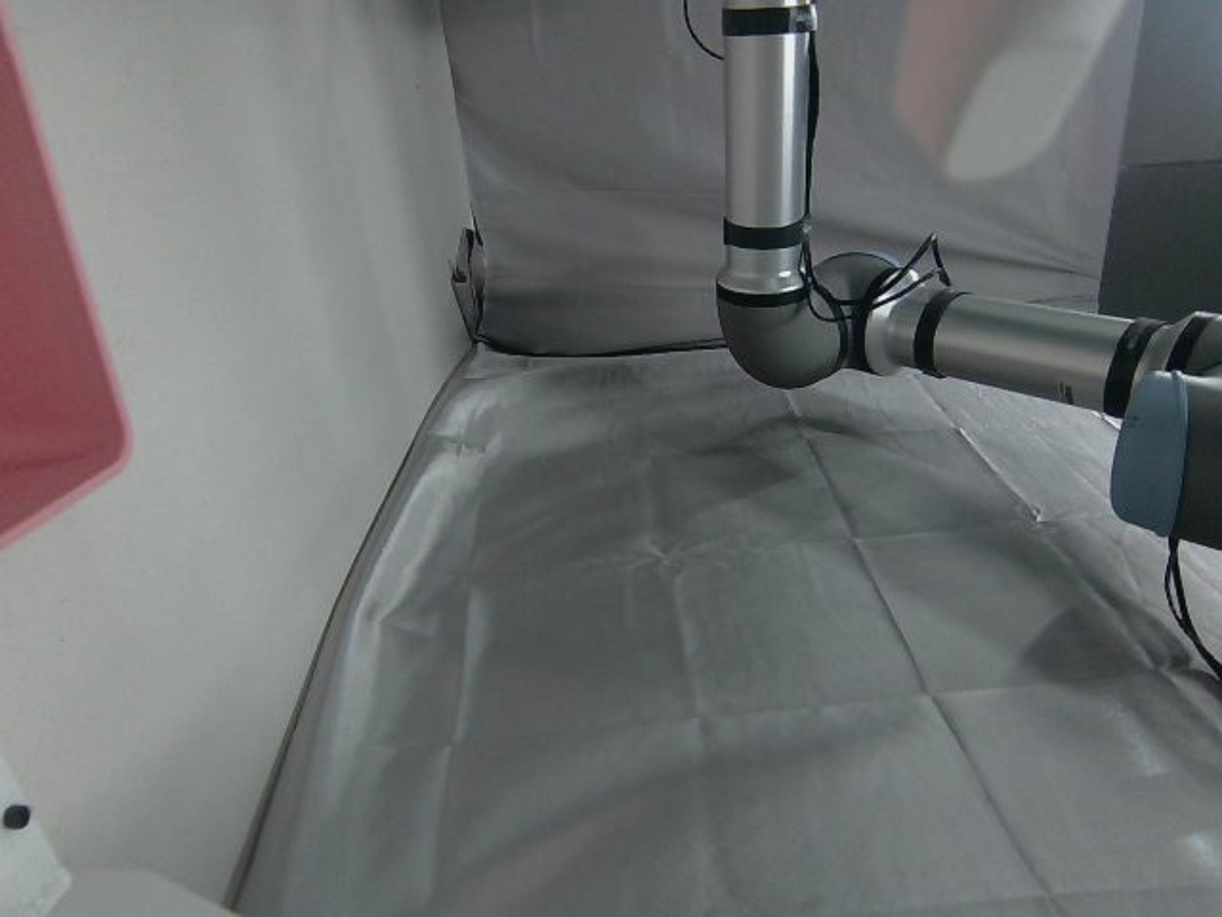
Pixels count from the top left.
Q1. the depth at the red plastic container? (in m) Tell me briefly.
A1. 0.306 metres from the camera.

